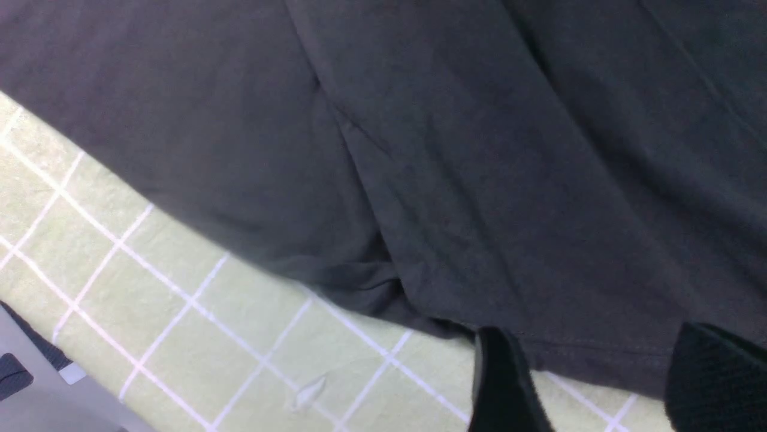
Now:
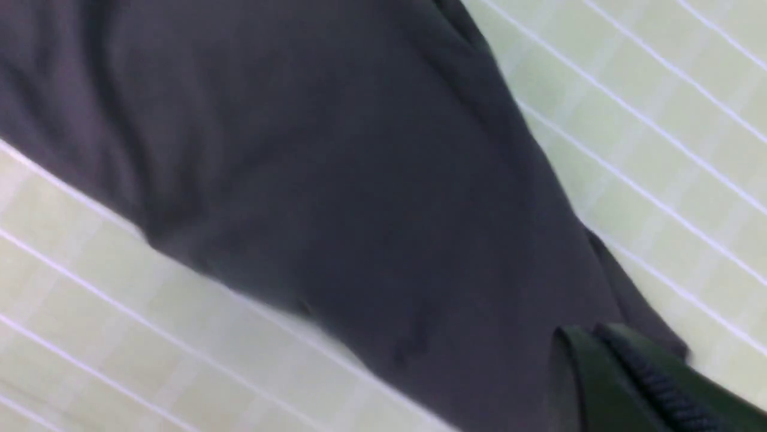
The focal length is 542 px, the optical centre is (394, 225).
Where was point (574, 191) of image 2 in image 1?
out of view
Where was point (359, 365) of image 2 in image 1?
out of view
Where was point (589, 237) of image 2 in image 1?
out of view
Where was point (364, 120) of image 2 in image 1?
out of view
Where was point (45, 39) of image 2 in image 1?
out of view
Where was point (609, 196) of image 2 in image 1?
out of view
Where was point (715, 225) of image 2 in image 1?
out of view
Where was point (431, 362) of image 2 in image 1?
out of view
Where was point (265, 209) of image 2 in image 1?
out of view
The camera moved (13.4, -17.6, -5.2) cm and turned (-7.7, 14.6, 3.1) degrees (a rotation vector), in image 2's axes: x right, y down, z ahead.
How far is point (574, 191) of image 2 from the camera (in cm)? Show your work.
Same point in image 1: out of view, so can't triangulate
Depth by eye ≈ 34.1 cm
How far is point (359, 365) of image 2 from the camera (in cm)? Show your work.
Same point in image 1: out of view, so can't triangulate
Depth by eye ≈ 32.8 cm
